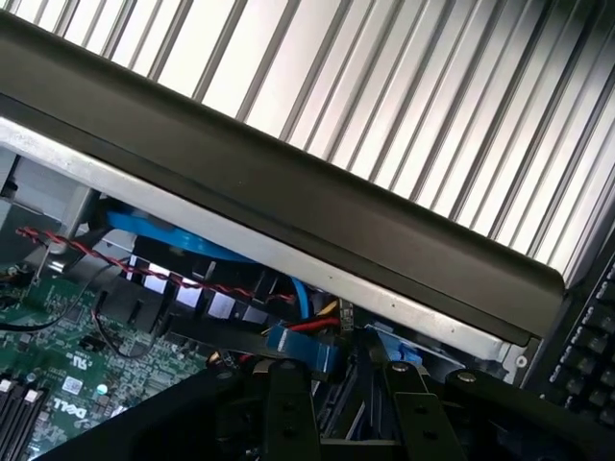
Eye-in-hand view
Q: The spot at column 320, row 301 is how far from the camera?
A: 220 mm
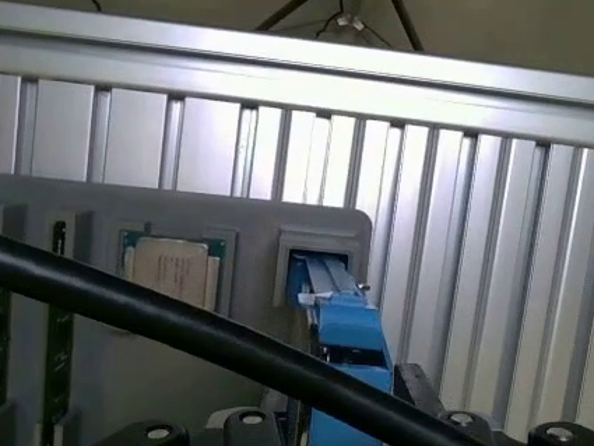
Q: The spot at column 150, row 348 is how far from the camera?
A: 295 mm
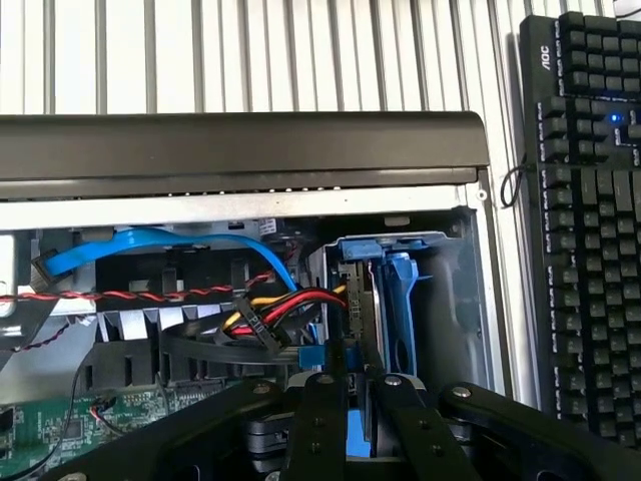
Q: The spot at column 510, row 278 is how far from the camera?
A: 363 mm
